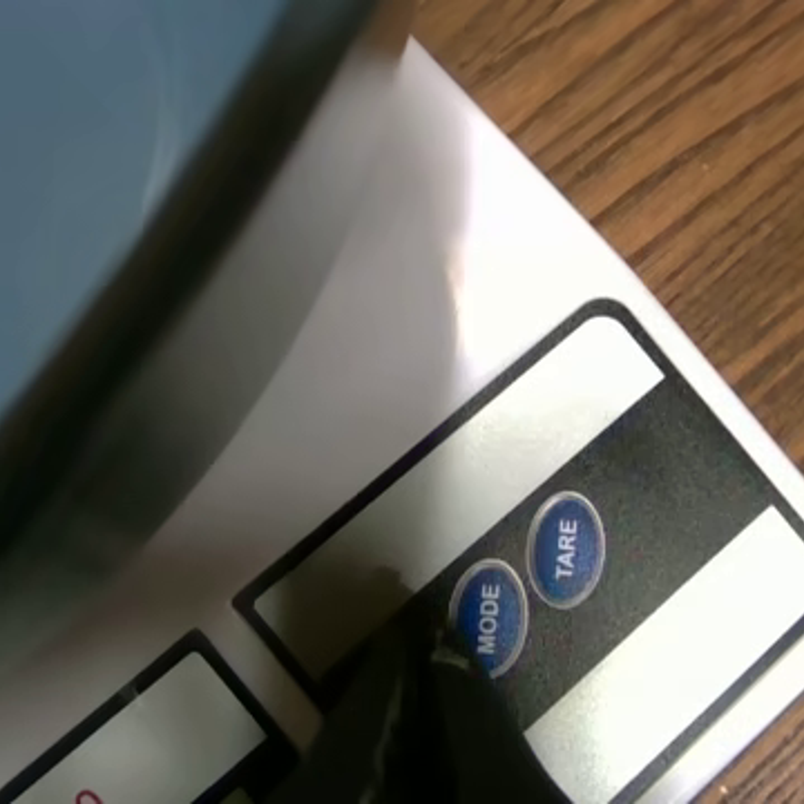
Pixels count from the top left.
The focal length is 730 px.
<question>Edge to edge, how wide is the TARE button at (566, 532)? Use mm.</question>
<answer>roughly 11 mm</answer>
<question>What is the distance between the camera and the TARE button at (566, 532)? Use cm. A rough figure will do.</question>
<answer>roughly 10 cm</answer>
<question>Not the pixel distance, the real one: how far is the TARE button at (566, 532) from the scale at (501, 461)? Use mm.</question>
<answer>roughly 13 mm</answer>
